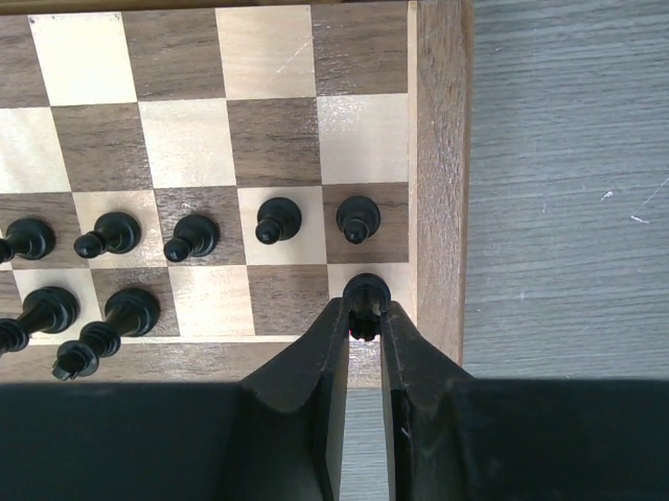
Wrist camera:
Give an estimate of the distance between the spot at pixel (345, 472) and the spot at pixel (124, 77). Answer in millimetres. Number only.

201

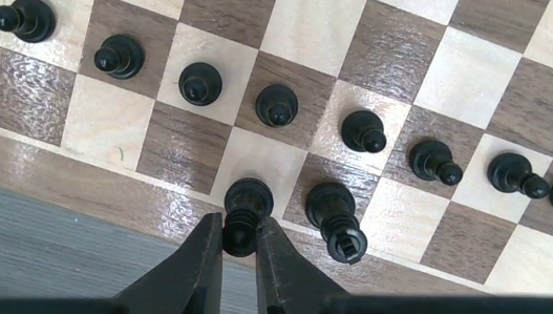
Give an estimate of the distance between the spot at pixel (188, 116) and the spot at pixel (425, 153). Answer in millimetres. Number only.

90

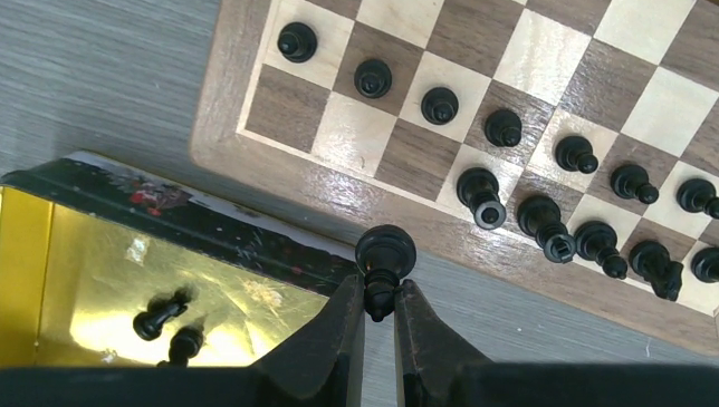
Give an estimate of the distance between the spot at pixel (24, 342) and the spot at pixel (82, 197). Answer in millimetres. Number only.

132

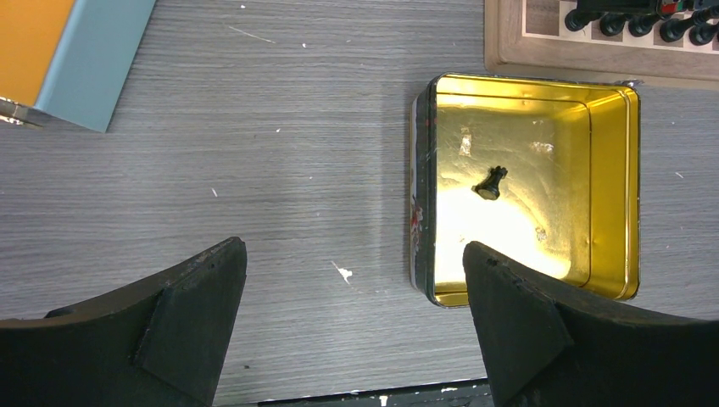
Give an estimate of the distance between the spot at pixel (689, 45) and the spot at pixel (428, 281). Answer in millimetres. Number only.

321

